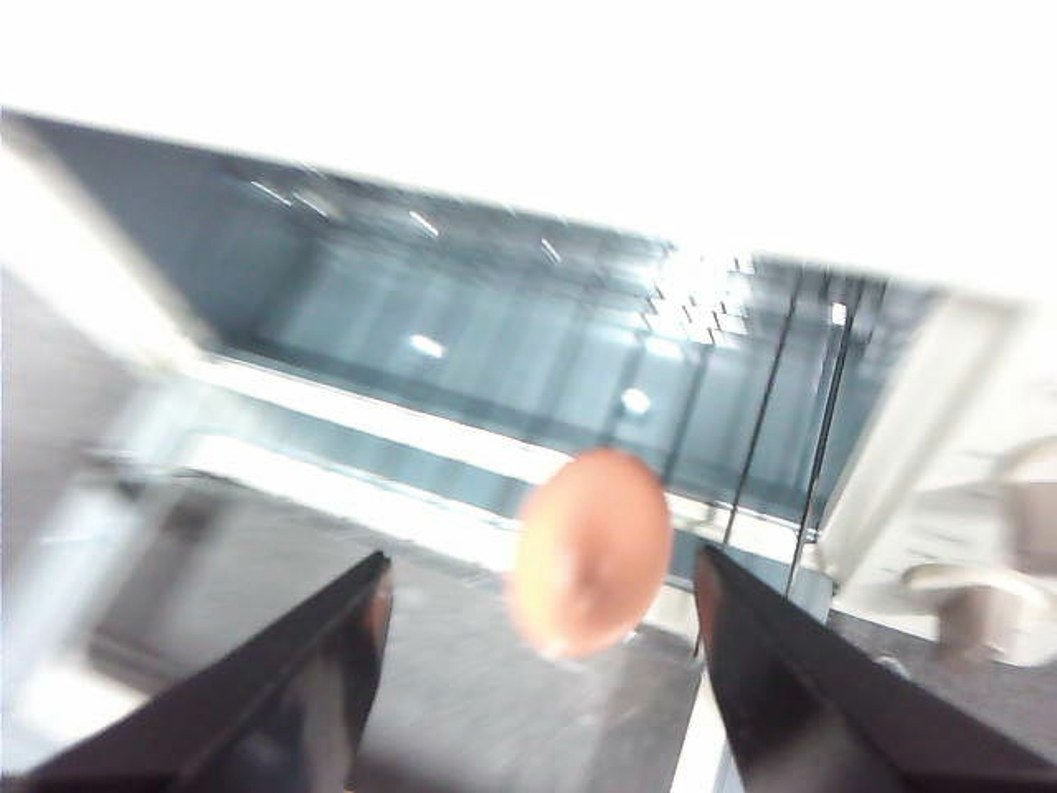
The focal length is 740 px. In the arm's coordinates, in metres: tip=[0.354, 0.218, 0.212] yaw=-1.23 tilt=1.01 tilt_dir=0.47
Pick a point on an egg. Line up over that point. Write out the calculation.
Egg: at (592, 555)
Spot straight below the gripper: (645, 770)
Gap right in the image ≈ -0.004 m
Gap up in the image ≈ 0.041 m
Image right, in the arm's axes = (cos(yaw), sin(yaw)) = (cos(-1.23), sin(-1.23)) = (0.334, -0.942)
Image up, in the arm's axes = (-sin(yaw), cos(yaw)) = (0.942, 0.334)
Move = gap right × image right + gap up × image up = -0.004 × (0.334, -0.942) + 0.041 × (0.942, 0.334) = (0.037, 0.017) m
New position = tip + move = (0.354, 0.218) + (0.037, 0.017) = (0.391, 0.235) m
Length of the move = √(0.037² + 0.017²) = 0.041 m
Lined up already (within 0.02 m)? 0.041 ≥ 0.02, so no
